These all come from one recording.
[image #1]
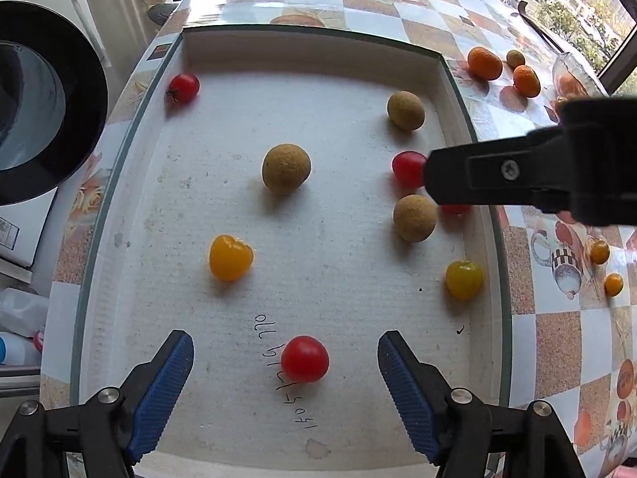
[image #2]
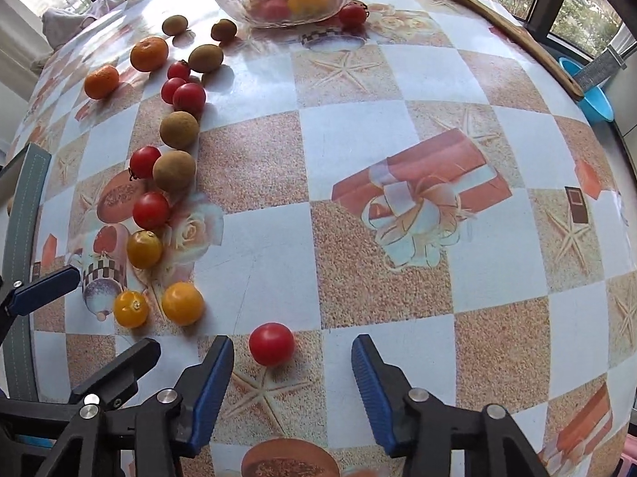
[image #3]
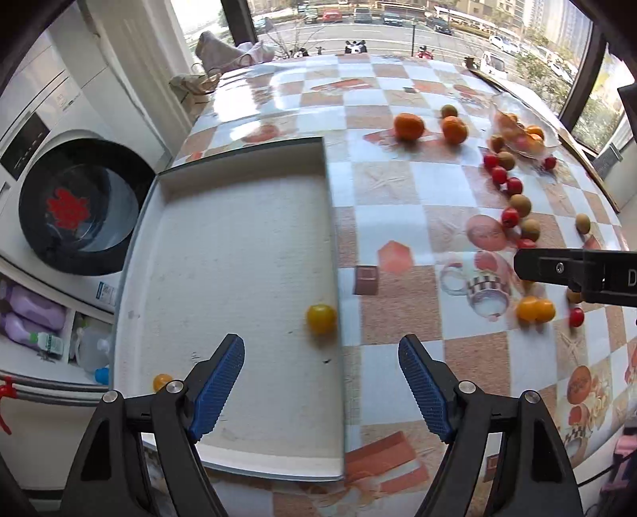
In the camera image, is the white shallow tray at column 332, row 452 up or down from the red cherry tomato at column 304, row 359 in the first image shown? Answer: Down.
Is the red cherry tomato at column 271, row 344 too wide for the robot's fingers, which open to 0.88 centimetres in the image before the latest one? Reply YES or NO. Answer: YES.
